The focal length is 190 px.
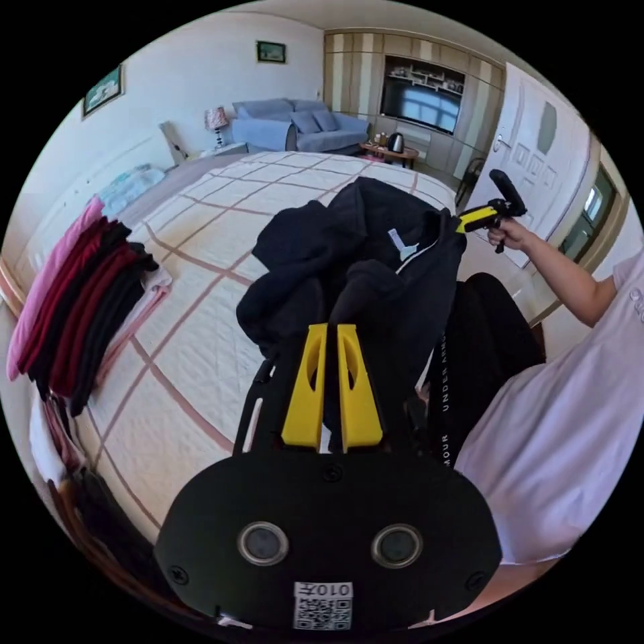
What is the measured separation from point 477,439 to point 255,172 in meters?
1.052

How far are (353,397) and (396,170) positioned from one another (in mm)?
910

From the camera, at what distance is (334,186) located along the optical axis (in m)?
0.480

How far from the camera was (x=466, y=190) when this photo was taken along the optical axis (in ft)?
5.480

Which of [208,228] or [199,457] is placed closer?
[199,457]

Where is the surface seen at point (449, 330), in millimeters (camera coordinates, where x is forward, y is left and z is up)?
(371, -283, -4)

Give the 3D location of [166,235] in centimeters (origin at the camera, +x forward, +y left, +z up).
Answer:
(38.2, 45.2, 26.7)

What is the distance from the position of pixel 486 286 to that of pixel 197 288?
26.78 inches

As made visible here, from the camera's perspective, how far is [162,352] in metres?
0.222

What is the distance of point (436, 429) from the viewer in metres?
0.305

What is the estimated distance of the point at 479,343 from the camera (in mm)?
317

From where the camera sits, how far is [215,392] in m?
0.200

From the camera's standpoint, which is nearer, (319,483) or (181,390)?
(319,483)

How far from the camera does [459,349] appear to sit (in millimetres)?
334

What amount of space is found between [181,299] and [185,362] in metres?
0.124

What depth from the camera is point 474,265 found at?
51.41 inches

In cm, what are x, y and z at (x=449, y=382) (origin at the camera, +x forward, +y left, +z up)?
(32.0, -25.1, -10.7)

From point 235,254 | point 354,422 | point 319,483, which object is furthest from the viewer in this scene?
point 235,254

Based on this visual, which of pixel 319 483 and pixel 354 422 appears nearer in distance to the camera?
pixel 319 483

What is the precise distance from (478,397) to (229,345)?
16.71 inches

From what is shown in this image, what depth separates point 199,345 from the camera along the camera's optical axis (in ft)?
0.753

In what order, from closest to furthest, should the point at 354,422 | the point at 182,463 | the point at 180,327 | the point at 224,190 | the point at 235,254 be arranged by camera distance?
the point at 354,422 < the point at 182,463 < the point at 180,327 < the point at 235,254 < the point at 224,190

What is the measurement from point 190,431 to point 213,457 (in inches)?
1.79
